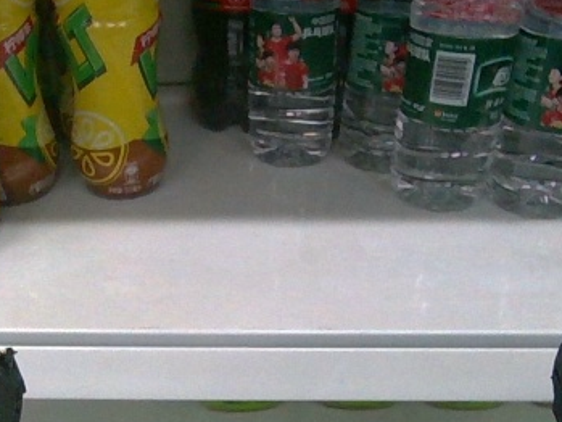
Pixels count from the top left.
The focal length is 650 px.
(1) Tell me the distance between pixel (x=493, y=42) and pixel (x=517, y=359).
A. 182 mm
B. 117 mm
C. 75 mm
D. 283 mm
Solution: A
(2) Please tell me the depth of pixel (x=337, y=250) as seen from the camera.
A. 399 mm
B. 240 mm
C. 1100 mm
D. 663 mm
Solution: A
(3) Measure how far pixel (x=438, y=329) and pixel (x=102, y=62) are from each other.
A. 248 mm
B. 127 mm
C. 484 mm
Solution: A
(4) Depth to pixel (x=37, y=295), please.
A. 736 mm
B. 500 mm
C. 340 mm
Solution: C
(5) Say which is nearer to the lens: pixel (x=493, y=42) or pixel (x=517, y=359).
A. pixel (x=517, y=359)
B. pixel (x=493, y=42)
Solution: A
(6) What's the depth to pixel (x=438, y=329)?
A. 168 mm
B. 672 mm
C. 336 mm
D. 84 mm
Solution: C
